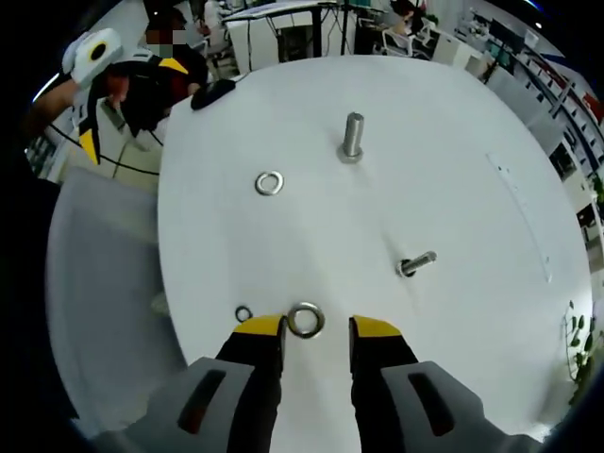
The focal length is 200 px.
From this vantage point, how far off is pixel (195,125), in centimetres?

29.6 cm

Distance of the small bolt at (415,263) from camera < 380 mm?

Yes

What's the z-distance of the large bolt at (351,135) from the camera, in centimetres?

20.5 cm

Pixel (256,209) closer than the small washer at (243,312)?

No

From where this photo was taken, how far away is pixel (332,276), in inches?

7.6 in

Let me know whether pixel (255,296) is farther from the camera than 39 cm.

No

